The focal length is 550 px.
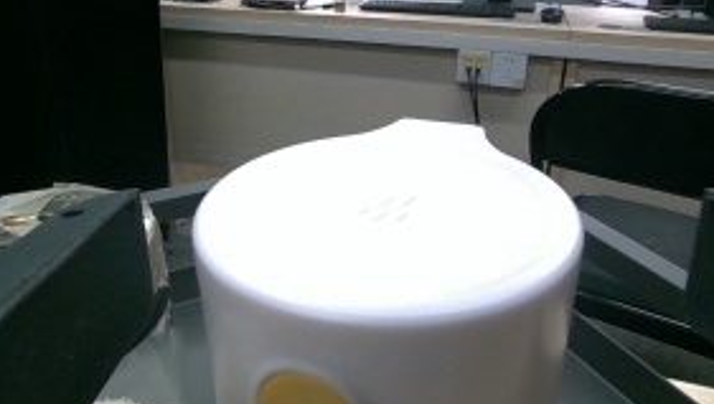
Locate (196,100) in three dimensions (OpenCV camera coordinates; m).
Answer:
(-0.506, -0.323, 1.744)

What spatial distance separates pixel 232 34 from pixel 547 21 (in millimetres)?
894

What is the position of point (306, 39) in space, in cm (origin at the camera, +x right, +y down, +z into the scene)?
(-14.5, -46.5, 156.0)

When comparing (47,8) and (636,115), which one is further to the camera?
(47,8)

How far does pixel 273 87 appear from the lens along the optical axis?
165.1 cm

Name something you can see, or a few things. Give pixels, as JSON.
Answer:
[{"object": "white canister", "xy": [390, 288]}]

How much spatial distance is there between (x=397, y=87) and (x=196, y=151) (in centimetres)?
71.7

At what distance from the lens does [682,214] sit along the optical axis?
117.4cm

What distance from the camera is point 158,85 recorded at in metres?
1.377

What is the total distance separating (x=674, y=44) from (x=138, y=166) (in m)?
1.377

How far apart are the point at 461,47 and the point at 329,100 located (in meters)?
0.414

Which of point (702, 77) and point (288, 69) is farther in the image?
point (288, 69)

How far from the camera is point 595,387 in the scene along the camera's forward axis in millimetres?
251

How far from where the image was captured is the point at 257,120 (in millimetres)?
1713

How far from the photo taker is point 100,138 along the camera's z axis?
144.3cm

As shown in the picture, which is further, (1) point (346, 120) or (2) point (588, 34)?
(1) point (346, 120)

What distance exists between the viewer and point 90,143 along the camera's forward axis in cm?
144.8

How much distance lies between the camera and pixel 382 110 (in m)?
1.580
